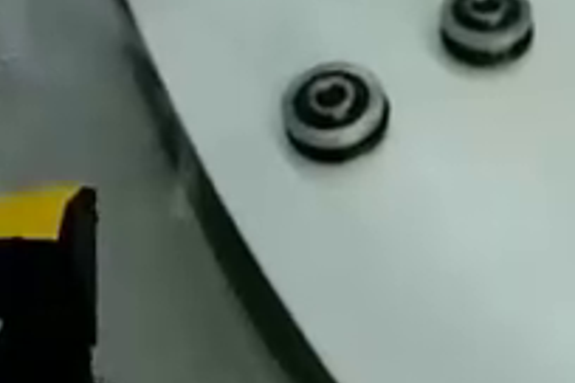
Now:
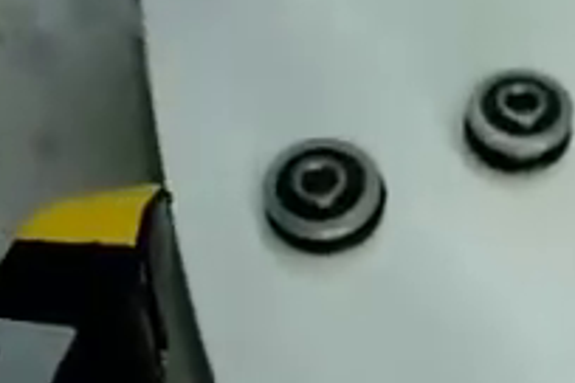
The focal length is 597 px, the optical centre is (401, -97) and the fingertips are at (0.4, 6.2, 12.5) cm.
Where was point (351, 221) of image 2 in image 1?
[364, 127]
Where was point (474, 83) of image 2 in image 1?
out of view
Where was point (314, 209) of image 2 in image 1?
[331, 121]
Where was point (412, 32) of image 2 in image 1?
out of view
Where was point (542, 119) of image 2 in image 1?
[506, 17]
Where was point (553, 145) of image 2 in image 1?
[519, 38]
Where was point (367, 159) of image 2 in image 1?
[366, 73]
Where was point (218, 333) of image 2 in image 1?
[269, 250]
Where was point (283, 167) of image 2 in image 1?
[296, 92]
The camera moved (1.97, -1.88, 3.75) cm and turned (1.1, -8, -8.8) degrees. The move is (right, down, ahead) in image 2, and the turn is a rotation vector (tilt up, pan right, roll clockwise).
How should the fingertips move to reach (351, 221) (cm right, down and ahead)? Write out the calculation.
Same point in image 1: (364, 127)
Lens distortion: too large to triangulate
Estimated depth ≈ 17.8 cm
Right of the camera ≈ -1.7 cm
Down from the camera ≈ 10.6 cm
From the fingertips = (right, down, depth) - fingertips = (-1.7, 10.6, 17.8) - (0.4, 6.2, 12.5) = (-2.1, 4.4, 5.3) cm
Between the fingers? no
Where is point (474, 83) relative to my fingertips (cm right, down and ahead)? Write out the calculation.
Same point in image 1: out of view, so can't triangulate
Estimated depth ≈ 25.5 cm
Right of the camera ≈ 3.2 cm
Down from the camera ≈ 8.0 cm
From the fingertips = (right, down, depth) - fingertips = (3.2, 8.0, 25.5) - (0.4, 6.2, 12.5) = (2.8, 1.8, 13.0) cm
Between the fingers? no
